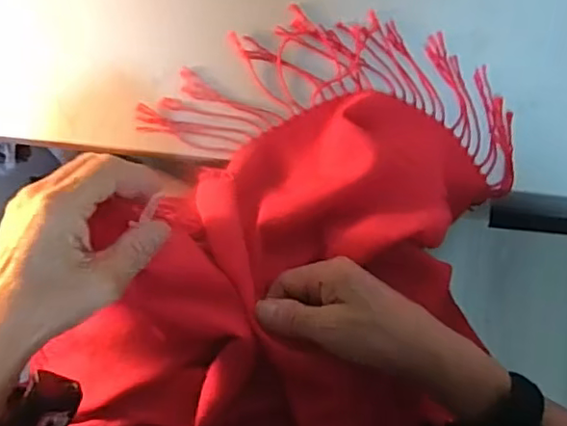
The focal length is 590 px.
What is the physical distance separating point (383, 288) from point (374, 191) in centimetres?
9.0

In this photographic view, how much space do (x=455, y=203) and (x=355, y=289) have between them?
0.165 m

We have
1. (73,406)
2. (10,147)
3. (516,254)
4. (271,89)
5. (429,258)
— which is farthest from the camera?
(516,254)

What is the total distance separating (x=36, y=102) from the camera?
45.9 centimetres

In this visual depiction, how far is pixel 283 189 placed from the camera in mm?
454

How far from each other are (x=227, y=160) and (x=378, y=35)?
16.2 cm

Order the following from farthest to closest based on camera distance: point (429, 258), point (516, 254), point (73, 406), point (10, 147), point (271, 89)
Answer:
point (516, 254) → point (10, 147) → point (271, 89) → point (429, 258) → point (73, 406)

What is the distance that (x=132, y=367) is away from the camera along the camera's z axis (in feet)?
1.368

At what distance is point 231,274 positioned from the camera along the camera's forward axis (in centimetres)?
41.4

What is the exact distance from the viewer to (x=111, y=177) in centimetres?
35.9

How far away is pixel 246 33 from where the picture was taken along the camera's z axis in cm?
48.4

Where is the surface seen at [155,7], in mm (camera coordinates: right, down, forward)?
(-98, -156, 472)

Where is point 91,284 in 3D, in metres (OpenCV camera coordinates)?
(-0.109, 0.041, 0.335)

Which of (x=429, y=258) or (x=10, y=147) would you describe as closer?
(x=429, y=258)

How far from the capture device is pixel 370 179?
446 mm

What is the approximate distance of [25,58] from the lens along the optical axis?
457mm

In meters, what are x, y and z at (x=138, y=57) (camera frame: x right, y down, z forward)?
(-0.112, -0.118, 0.470)

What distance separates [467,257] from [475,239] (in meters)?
0.031

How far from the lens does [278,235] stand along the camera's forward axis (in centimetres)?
43.6

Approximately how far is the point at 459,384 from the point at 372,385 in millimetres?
76

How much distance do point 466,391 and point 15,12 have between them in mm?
416

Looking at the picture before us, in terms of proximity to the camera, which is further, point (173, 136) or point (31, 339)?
point (173, 136)

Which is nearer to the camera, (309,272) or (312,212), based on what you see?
(309,272)
